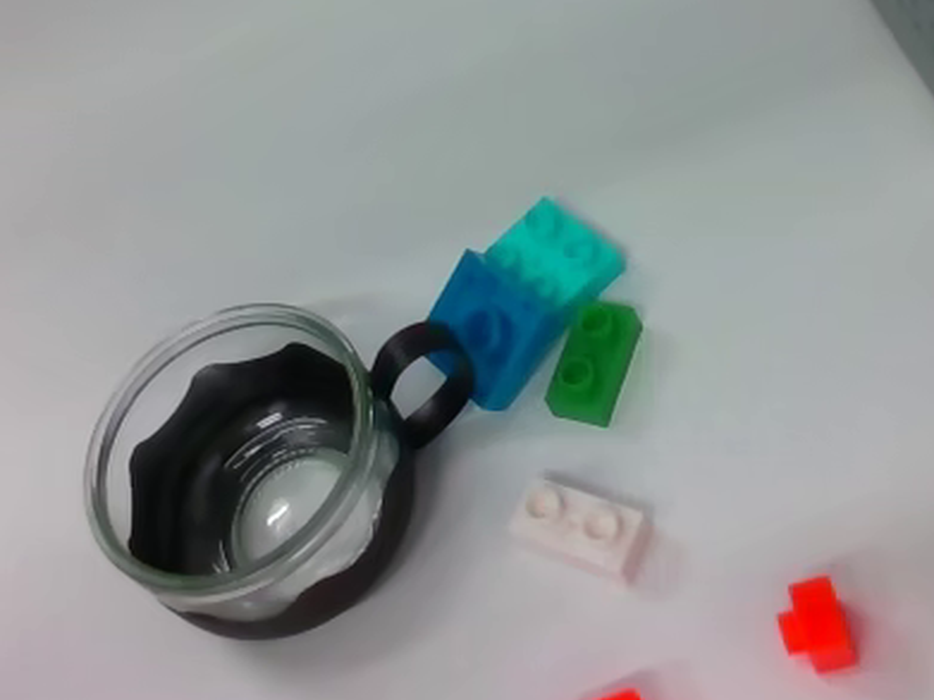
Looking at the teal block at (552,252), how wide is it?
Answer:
approximately 32 mm
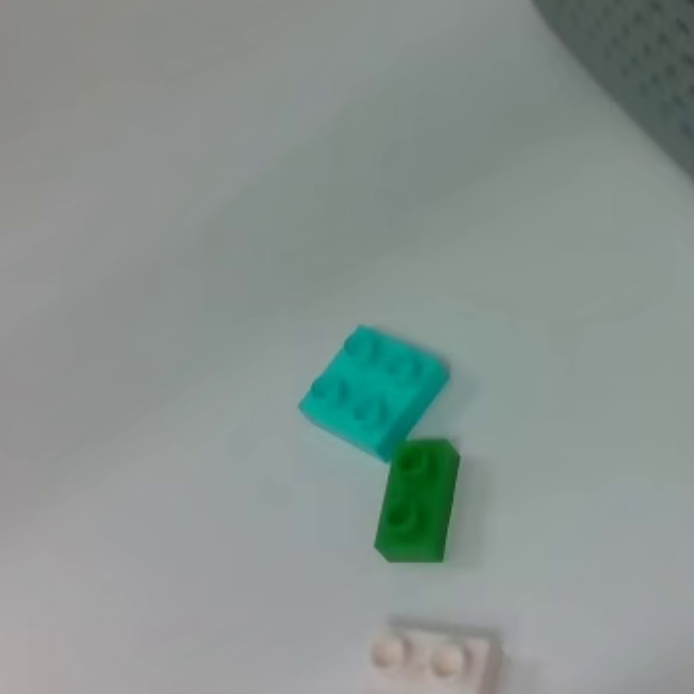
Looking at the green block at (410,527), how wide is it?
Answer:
approximately 18 mm
